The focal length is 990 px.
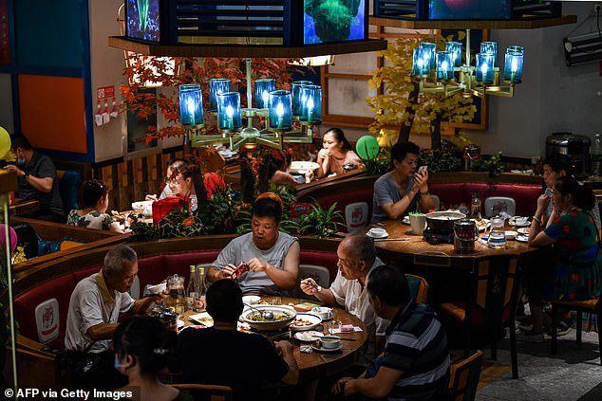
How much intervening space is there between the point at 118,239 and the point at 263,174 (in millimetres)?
1345

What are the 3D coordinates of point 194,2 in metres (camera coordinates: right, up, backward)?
(-0.54, 1.01, -5.03)

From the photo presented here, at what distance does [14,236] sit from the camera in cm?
592

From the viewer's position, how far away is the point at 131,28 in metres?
5.51

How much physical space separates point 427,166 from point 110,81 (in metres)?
3.49

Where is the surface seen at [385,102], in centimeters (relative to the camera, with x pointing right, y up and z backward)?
(85, 99, -1004)

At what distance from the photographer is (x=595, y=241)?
6.94 m

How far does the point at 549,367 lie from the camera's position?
6.90 m

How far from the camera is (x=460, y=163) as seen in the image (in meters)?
9.27

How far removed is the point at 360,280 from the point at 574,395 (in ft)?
6.29

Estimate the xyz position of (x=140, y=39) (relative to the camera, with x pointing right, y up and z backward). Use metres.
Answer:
(-0.88, 0.88, -5.40)

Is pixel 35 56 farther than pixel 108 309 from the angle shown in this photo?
Yes

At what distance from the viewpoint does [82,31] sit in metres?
9.99

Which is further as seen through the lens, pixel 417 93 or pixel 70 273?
pixel 417 93

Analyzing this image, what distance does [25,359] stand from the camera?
4895 millimetres

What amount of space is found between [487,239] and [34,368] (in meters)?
3.64

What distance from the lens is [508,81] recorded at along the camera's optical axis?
8055 mm

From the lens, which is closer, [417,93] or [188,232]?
[188,232]

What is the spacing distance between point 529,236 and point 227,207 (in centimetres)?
219

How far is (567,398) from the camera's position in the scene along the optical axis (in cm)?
637

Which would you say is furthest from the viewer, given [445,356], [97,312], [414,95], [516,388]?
[414,95]

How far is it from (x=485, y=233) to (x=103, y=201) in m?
2.89

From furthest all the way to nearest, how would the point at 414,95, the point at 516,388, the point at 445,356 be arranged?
the point at 414,95 → the point at 516,388 → the point at 445,356
